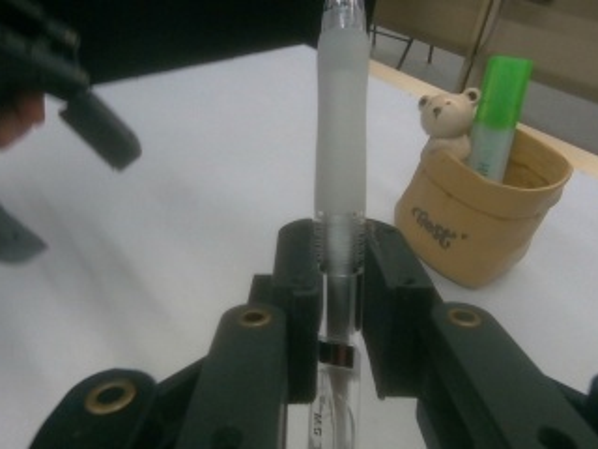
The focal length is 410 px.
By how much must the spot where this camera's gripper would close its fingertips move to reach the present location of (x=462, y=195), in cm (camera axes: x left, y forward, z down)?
(-7.9, 10.6, -2.2)

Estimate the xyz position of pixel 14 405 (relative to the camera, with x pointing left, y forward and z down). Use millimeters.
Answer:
(128, 181, 81)

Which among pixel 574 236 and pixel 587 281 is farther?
pixel 574 236

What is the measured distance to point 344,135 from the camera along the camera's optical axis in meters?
0.08

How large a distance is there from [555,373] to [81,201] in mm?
316

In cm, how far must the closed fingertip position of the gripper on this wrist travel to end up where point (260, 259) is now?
15.2

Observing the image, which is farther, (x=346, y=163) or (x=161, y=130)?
(x=161, y=130)

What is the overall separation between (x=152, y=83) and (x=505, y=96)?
14.30 inches

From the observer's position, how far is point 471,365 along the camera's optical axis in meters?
0.06

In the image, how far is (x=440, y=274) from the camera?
25.8 cm

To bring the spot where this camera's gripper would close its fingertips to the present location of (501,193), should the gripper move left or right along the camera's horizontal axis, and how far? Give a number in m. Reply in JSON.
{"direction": "right", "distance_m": 0.094}

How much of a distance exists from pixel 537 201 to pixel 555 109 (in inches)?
94.90

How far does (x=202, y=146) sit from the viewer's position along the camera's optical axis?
357 millimetres

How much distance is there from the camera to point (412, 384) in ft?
0.24

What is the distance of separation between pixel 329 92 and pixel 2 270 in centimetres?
24.7

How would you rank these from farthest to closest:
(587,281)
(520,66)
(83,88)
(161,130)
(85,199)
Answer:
(161,130)
(85,199)
(587,281)
(520,66)
(83,88)

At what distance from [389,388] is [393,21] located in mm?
2010

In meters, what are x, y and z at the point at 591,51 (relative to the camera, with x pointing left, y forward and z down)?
(-0.999, 1.373, -0.591)

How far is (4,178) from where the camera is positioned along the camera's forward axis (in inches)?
11.94

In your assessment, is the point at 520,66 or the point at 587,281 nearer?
the point at 520,66

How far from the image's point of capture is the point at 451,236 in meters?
0.23

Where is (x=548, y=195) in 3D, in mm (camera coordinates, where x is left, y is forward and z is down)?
(-127, 205, -15)

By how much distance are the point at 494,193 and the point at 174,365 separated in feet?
0.60

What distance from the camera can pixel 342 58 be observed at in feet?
0.25

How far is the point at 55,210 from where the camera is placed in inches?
11.04

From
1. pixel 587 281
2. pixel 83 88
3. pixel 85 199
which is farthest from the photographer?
pixel 85 199

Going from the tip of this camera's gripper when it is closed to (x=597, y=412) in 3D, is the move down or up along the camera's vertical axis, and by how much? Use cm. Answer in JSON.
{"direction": "down", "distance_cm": 1.9}
